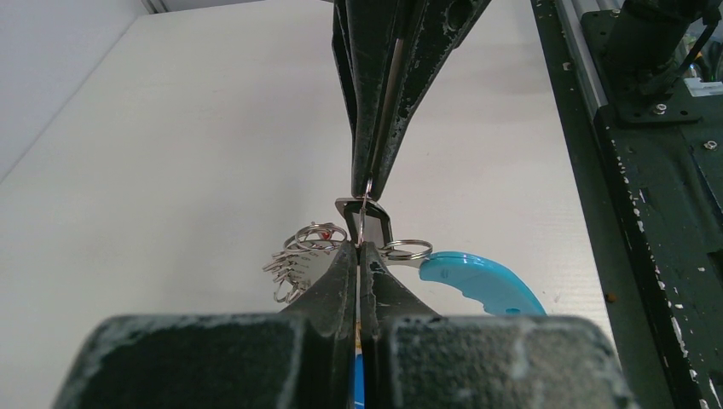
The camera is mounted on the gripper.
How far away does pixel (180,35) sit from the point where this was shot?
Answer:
635 millimetres.
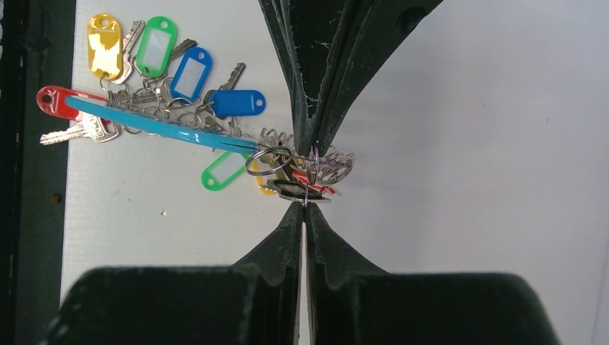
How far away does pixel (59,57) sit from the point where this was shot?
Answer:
234 millimetres.
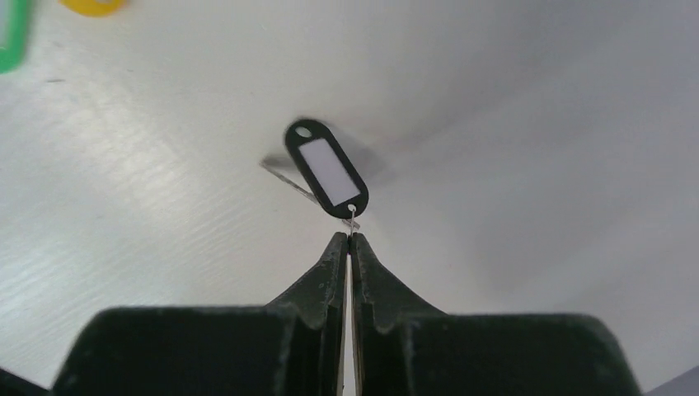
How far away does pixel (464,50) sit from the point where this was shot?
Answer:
159 millimetres.
